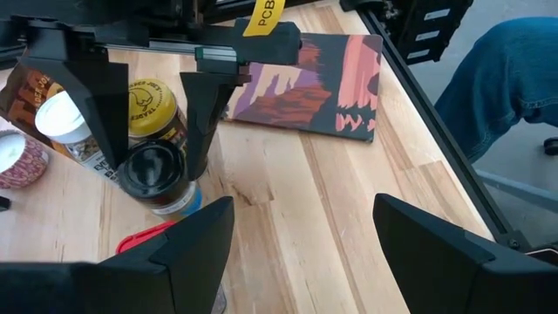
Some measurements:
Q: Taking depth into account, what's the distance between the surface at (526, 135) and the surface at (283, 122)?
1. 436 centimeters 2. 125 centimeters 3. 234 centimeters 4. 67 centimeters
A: 2
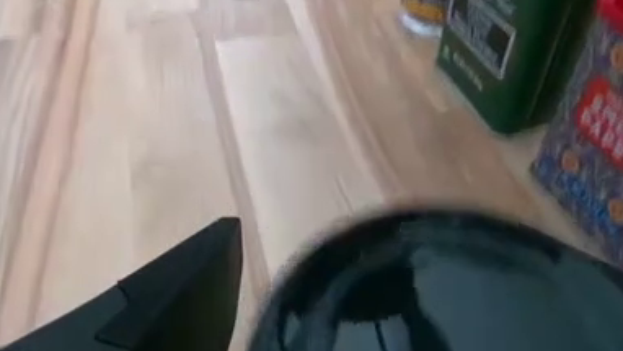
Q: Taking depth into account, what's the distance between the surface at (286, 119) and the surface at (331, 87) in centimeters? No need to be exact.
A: 3 centimeters
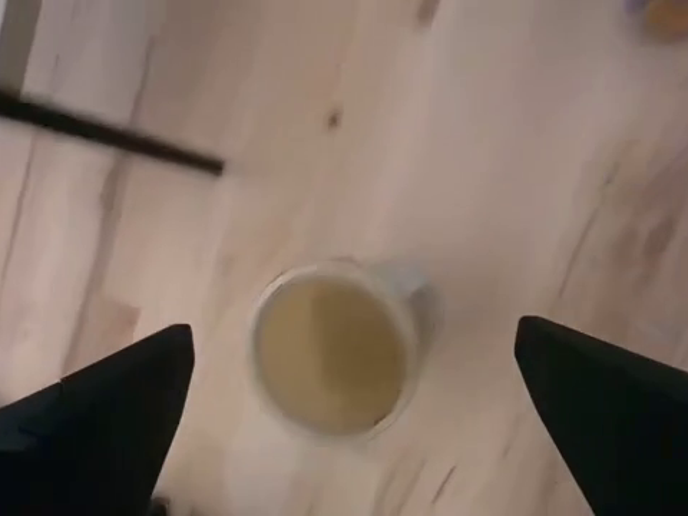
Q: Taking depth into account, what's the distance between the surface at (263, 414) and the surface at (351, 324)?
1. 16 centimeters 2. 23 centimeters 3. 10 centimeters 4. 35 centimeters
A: 1
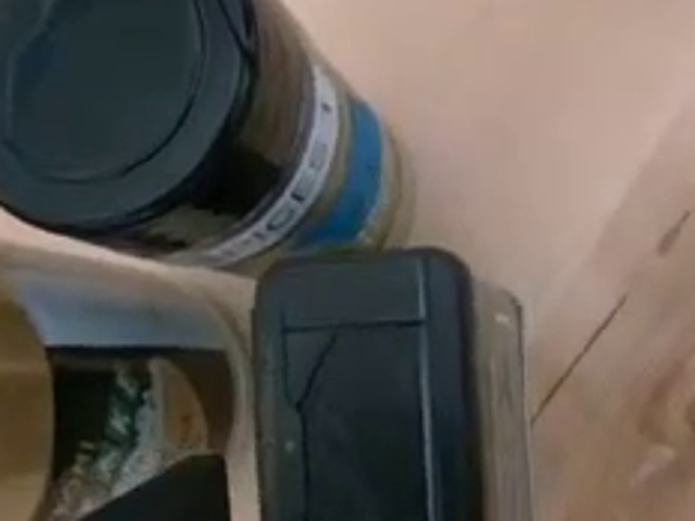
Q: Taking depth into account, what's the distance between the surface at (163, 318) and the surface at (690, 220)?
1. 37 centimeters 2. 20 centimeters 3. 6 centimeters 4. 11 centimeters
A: 4
